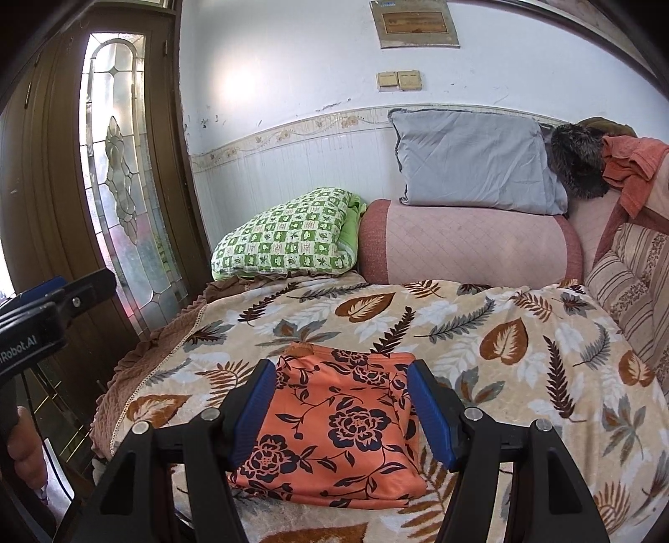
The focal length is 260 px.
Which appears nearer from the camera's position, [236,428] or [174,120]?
[236,428]

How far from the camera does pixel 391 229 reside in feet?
2.516

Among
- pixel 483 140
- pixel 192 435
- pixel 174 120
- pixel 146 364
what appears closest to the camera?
pixel 192 435

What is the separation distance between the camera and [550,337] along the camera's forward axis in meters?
0.432

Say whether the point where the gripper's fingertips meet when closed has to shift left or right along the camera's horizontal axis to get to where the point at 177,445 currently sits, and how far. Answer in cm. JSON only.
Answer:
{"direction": "left", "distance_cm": 5.4}

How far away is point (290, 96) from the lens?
84.5 centimetres

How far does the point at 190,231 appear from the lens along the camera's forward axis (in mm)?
1112

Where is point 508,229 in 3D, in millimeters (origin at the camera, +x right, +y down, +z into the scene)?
(527, -202, 658)

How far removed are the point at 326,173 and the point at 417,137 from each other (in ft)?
1.336

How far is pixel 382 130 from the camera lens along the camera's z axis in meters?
0.834

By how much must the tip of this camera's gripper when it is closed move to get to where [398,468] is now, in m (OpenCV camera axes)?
(0.065, 0.158, 0.105)

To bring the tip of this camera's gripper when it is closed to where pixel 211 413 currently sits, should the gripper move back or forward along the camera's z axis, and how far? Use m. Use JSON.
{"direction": "back", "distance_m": 0.055}

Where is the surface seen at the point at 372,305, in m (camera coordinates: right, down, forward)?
(0.086, 0.029, 0.660)

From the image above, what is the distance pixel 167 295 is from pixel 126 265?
0.875 feet

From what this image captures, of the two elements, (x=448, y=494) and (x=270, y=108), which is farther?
(x=270, y=108)

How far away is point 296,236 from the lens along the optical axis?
0.760m

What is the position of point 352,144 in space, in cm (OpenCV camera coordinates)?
(5.3, -59.3, 89.6)

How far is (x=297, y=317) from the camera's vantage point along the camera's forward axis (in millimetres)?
641

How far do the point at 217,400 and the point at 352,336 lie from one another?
0.314 m

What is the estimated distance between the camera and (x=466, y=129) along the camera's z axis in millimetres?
664

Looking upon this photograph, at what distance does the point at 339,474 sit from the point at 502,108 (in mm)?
1182

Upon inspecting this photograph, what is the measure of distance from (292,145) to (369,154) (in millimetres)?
338

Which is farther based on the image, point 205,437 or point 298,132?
point 298,132

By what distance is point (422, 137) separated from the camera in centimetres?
72.2

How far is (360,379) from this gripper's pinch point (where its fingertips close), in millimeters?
291

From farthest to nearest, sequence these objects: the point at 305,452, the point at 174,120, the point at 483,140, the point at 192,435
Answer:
1. the point at 174,120
2. the point at 483,140
3. the point at 305,452
4. the point at 192,435

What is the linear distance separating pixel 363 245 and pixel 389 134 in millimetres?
473
